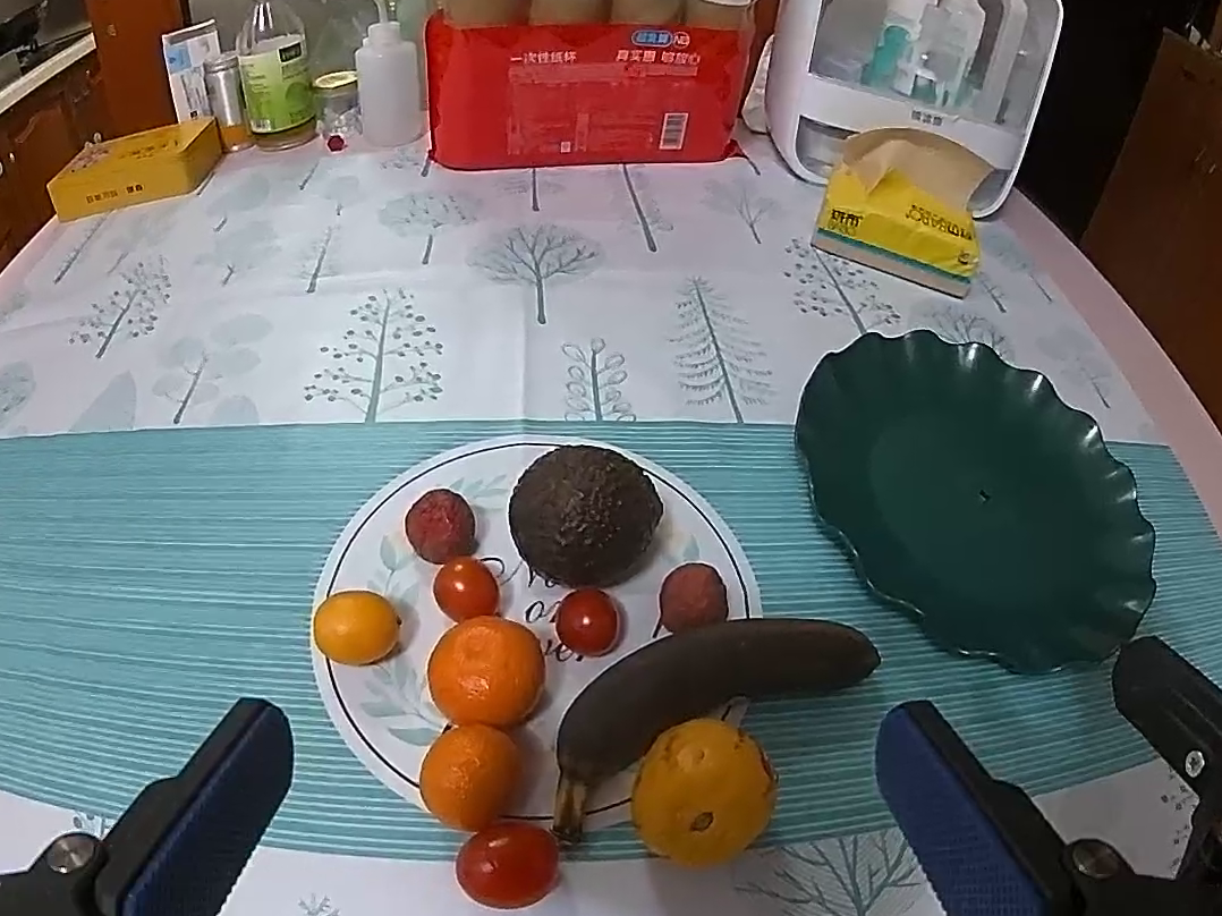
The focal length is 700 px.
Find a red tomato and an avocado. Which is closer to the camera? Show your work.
Red tomato: pixel (508, 863), depth ≈ 21.4 cm
Avocado: pixel (583, 505), depth ≈ 28.1 cm
Compare the depths: 21.4 < 28.1
Closer: red tomato
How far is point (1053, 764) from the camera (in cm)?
26.1
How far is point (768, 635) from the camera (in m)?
0.268
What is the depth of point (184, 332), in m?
0.425
